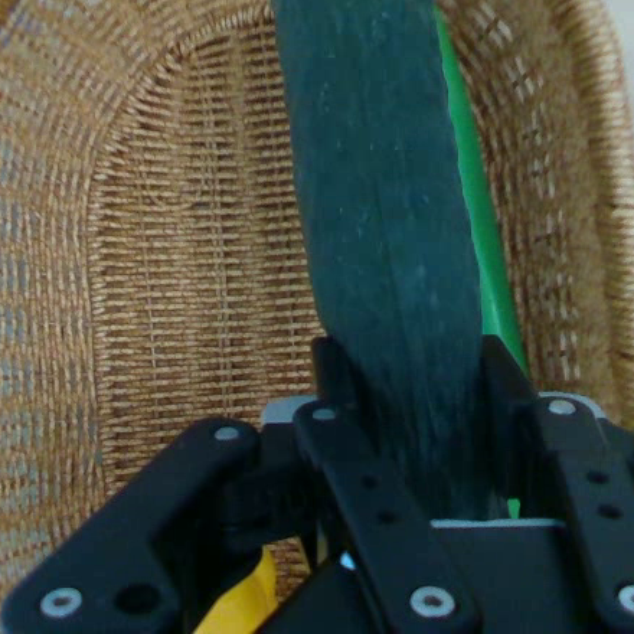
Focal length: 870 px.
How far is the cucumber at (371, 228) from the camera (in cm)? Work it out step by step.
Actual size ≈ 3.5 cm
Edge pixels: (304, 240), (468, 213)
Apparent size = sqrt((468 - 304)^2 + (240 - 213)^2) = 166 px
Depth = focal length * actual size / apparent size = 870 * 3.5 / 166 = 18.3 cm
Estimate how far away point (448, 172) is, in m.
0.181
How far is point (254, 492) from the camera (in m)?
0.142
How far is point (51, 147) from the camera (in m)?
0.355
